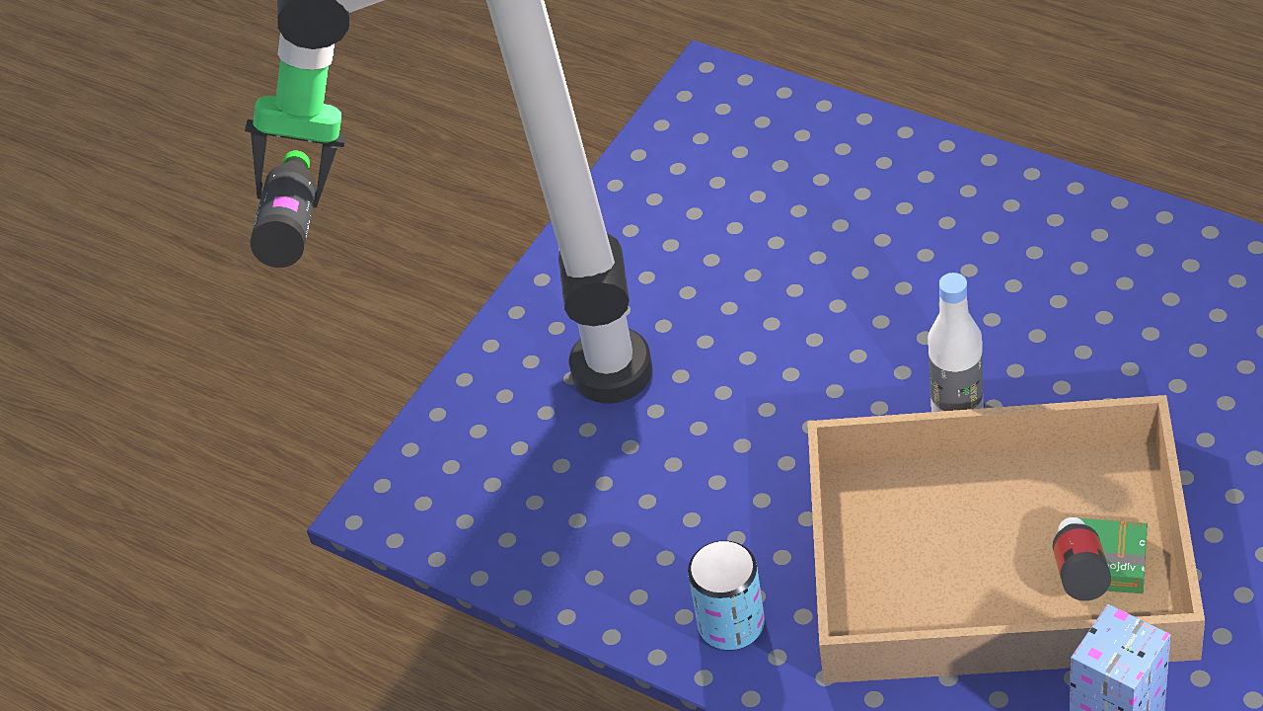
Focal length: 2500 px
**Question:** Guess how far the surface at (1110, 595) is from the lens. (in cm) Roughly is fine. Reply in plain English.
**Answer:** The camera sees the surface at (1110, 595) at a depth of 271 centimeters.

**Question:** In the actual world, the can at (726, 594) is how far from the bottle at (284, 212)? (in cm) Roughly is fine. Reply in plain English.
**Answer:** The distance of the can at (726, 594) from the bottle at (284, 212) is about 62 centimeters.

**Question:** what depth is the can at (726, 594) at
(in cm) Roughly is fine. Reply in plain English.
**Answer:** Looking through the camera, the can at (726, 594) is about 264 centimeters away.

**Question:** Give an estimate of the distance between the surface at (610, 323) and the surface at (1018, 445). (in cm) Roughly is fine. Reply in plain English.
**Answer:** A string stretched from the surface at (610, 323) to the surface at (1018, 445) would measure 49 centimeters.

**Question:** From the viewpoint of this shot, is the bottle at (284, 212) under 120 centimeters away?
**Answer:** no

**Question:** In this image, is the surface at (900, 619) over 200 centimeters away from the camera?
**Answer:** yes

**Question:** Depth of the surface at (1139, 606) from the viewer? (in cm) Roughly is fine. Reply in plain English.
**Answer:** The surface at (1139, 606) appears at a camera distance of 269 centimeters.

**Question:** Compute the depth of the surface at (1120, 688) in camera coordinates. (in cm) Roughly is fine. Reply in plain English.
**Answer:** The z-distance from the camera to the surface at (1120, 688) is 242 centimeters.

